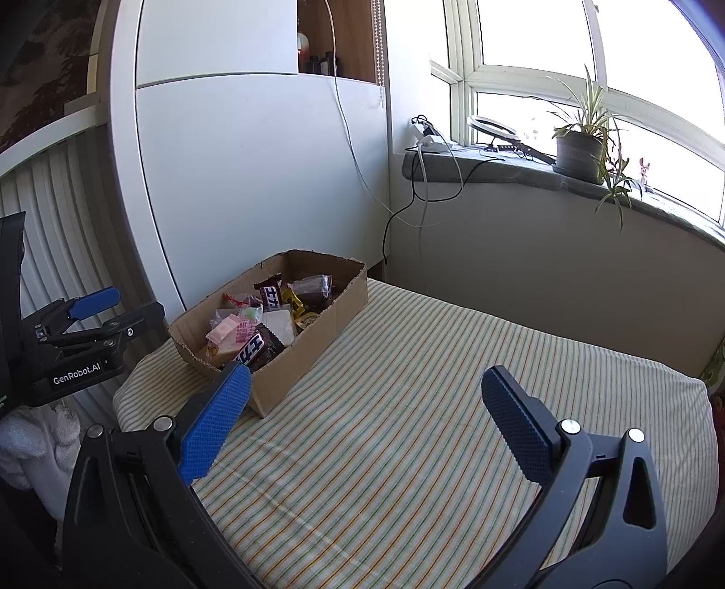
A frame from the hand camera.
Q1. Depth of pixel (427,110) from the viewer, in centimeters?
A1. Around 81 centimeters.

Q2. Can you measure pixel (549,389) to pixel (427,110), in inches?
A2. approx 36 inches

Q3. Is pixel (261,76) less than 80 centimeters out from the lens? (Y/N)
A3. Y

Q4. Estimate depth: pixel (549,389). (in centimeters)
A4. Around 26 centimeters.

